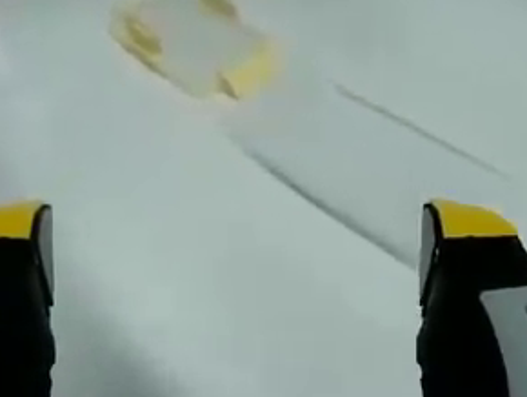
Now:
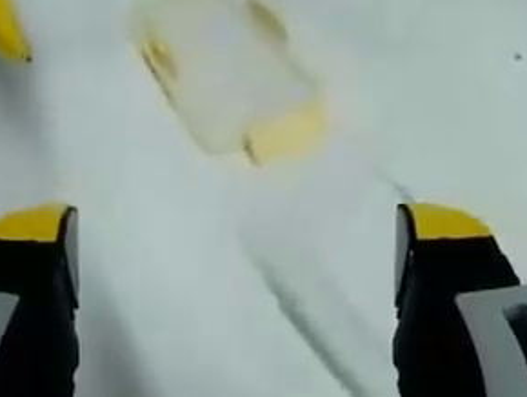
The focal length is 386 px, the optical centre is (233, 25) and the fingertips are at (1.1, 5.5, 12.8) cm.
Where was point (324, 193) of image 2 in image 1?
[292, 105]
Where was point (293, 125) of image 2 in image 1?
[256, 67]
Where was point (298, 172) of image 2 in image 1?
[269, 96]
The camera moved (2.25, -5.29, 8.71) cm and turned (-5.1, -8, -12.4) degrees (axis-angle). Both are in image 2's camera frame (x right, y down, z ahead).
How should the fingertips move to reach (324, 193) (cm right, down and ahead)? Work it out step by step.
Match in image 1: (292, 105)
Lens distortion: too large to triangulate
Estimated depth ≈ 21.9 cm
Right of the camera ≈ 5.7 cm
Down from the camera ≈ 10.5 cm
From the fingertips = (right, down, depth) - fingertips = (5.7, 10.5, 21.9) - (1.1, 5.5, 12.8) = (4.6, 5.0, 9.1) cm
Between the fingers? no
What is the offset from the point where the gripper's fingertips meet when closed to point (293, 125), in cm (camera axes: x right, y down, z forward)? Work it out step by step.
Match in image 1: (256, 67)
Lens distortion: small
Corrected for the turn = (256, 67) rotated by (5.1, 8, 12.4) degrees = (304, 43)
Parallax in y = 43 - 125 = -82 px
Pixels from centre = 43 - 25 = 18 px
Depth = (focal length × move down - pixels from centre × move ahead) / parallax = (386 × (-5.29) - 18 × 8.71) / (-82) = (-2041.94 - 156.78) / (-82) = -2198.72 / (-82) = 26.8 cm
Right of the camera ≈ 4.3 cm
Down from the camera ≈ 7.2 cm
From the fingertips = (right, down, depth) - fingertips = (4.3, 7.2, 26.8) - (1.1, 5.5, 12.8) = (3.2, 1.7, 14.0) cm
Between the fingers? no
